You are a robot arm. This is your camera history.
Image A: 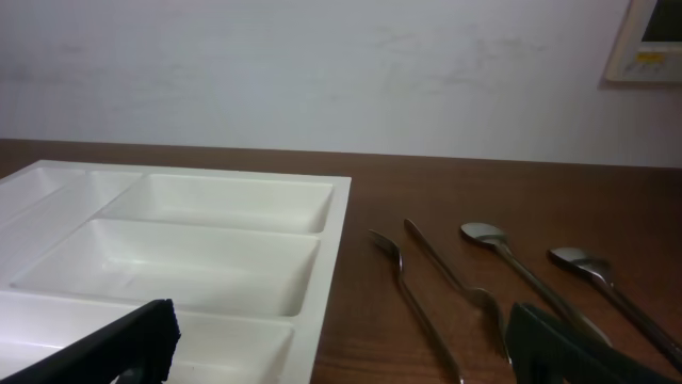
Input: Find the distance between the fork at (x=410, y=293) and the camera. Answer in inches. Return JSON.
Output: {"estimate_in": 12.9}
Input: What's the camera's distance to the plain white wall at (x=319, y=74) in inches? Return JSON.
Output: {"estimate_in": 21.9}
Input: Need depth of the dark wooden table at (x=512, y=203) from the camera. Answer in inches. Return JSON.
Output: {"estimate_in": 18.7}
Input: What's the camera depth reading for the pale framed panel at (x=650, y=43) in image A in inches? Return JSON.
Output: {"estimate_in": 18.2}
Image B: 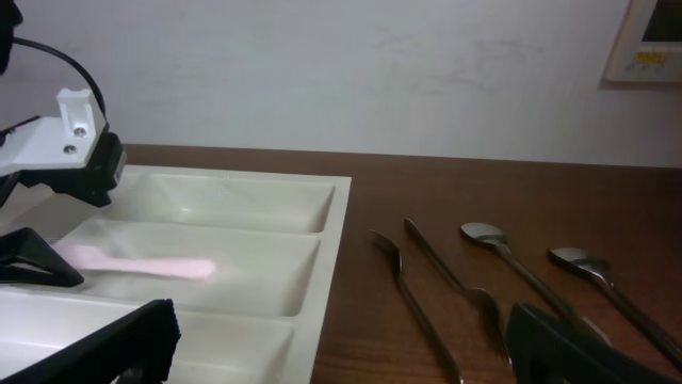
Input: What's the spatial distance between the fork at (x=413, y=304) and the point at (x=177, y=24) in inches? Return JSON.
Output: {"estimate_in": 21.4}
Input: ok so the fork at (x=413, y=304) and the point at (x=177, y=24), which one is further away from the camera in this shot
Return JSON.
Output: {"estimate": "point at (x=177, y=24)"}
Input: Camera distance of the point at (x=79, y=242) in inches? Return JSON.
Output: {"estimate_in": 13.5}
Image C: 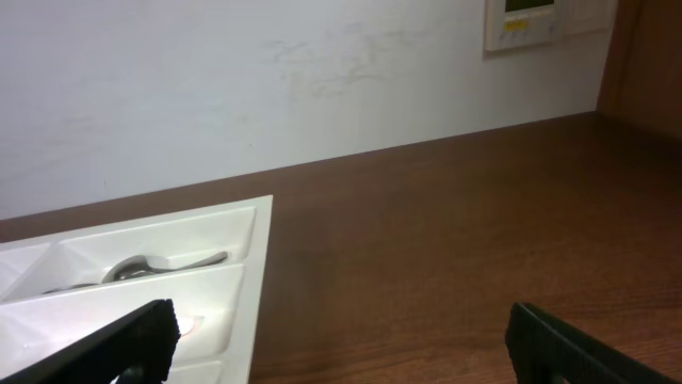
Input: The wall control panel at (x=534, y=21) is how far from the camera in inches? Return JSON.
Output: {"estimate_in": 20.7}
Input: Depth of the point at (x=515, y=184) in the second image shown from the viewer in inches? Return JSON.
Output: {"estimate_in": 20.6}
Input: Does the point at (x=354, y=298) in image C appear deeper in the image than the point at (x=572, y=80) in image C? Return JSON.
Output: {"estimate": false}
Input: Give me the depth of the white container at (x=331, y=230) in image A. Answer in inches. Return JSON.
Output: {"estimate_in": 13.0}
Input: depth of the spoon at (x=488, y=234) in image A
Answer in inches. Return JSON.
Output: {"estimate_in": 15.9}
